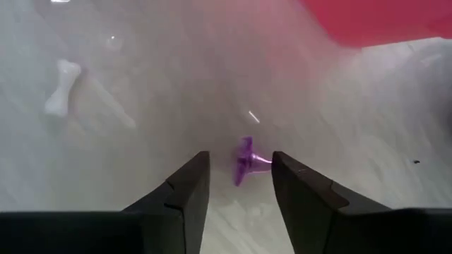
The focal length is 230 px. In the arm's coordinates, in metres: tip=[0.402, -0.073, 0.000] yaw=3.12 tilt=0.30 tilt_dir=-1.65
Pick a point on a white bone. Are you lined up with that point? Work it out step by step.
White bone: pixel (69, 69)
Where the gripper would land: (246, 163)
Offset right in the picture ≈ -0.080 m
Offset up in the picture ≈ 0.042 m
Picture right, in the arm's axes = (cos(yaw), sin(yaw)) = (cos(3.12), sin(3.12)) = (-1.000, 0.022)
Picture up, in the arm's axes = (-sin(yaw), cos(yaw)) = (-0.022, -1.000)
Move = offset right * picture right + offset up * picture up = -0.080 * (-1.000, 0.022) + 0.042 * (-0.022, -1.000) = (0.079, -0.044) m
New position = tip + move = (0.402, -0.073) + (0.079, -0.044) = (0.481, -0.117) m
Length of the move = sqrt(0.079^2 + (-0.044)^2) = 0.090 m
Lined up (within 0.02 m)? 0.090 >= 0.02, so no
